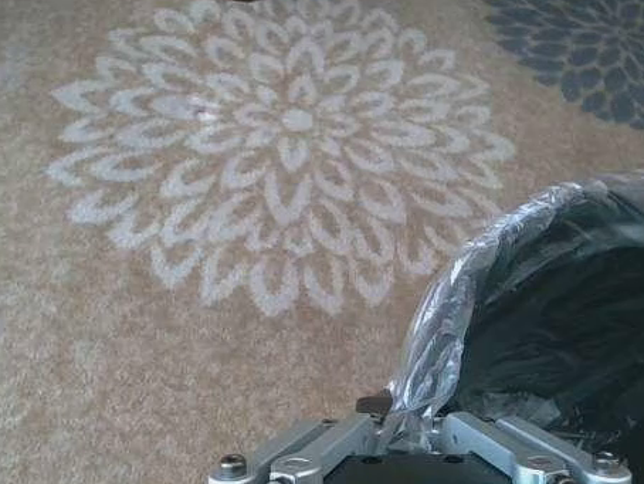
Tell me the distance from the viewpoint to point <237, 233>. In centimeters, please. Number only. 49.2
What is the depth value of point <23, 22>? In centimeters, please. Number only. 62.0
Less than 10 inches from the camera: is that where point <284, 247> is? No.
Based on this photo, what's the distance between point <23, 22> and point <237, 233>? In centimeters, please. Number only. 34.6
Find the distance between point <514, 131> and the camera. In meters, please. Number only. 0.602
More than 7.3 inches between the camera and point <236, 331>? Yes.
